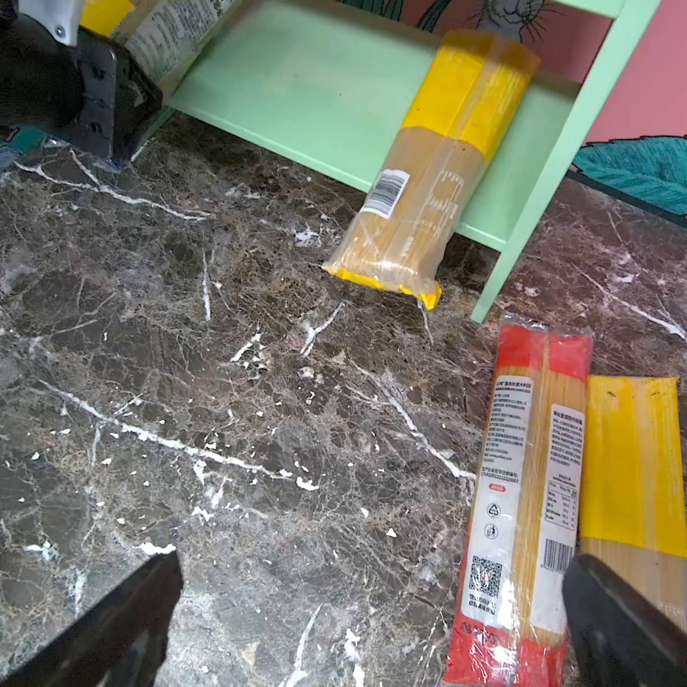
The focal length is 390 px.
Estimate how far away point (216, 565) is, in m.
0.328
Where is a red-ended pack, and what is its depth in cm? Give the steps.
Location: (509, 638)
Endpoints: (474, 498), (576, 514)
Apparent size = sqrt((576 - 474)^2 + (514 - 498)^2) = 103 px
Actual size ≈ 8.1 cm
Distance = focal length * actual size / apparent size = 390 * 8.1 / 103 = 30.7 cm
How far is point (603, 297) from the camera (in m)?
0.421
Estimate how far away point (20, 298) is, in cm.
42.7
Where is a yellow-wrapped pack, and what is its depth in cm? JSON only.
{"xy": [387, 256], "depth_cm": 25.1}
